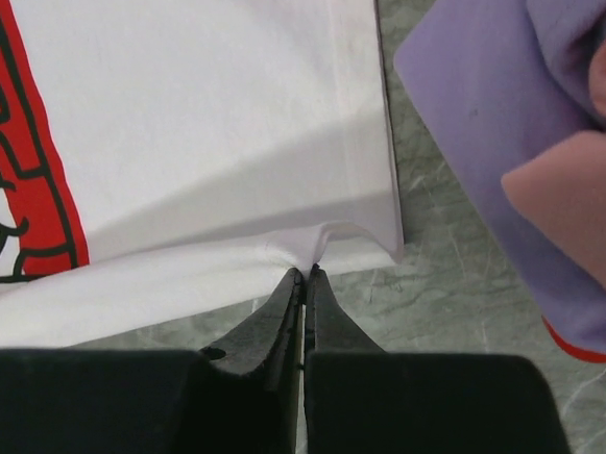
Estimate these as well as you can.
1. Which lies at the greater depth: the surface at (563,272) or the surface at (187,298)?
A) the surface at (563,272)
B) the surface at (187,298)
B)
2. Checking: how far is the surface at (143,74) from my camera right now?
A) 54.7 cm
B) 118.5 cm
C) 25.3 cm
C)
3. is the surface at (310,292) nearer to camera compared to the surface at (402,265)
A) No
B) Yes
B)
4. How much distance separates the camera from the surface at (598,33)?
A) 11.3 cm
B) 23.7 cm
A)
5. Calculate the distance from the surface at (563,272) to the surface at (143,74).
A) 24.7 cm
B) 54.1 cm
A)
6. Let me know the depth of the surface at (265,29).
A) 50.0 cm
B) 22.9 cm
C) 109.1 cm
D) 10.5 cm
B)
